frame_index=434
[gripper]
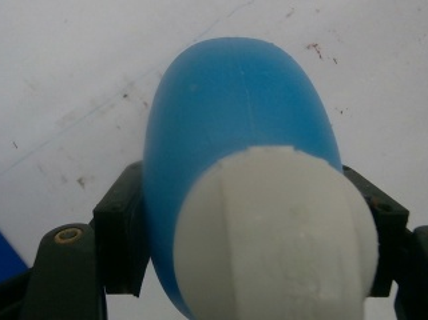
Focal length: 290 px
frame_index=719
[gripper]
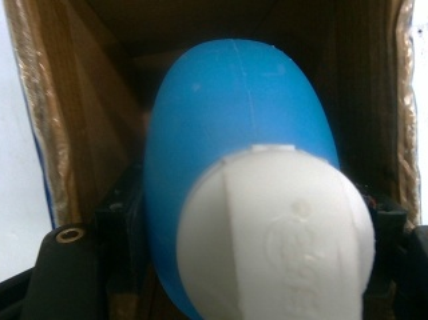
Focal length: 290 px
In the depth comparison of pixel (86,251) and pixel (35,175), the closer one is pixel (86,251).
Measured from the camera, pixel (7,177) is 23.6cm away.
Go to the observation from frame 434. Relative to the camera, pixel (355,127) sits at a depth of 24.0cm.
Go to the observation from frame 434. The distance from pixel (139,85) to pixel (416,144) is 23.2cm.
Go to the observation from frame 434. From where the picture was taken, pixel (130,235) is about 7.4cm away.
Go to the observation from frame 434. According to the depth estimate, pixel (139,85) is 22.6cm from the camera.
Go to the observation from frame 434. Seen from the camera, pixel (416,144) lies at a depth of 24.4cm.
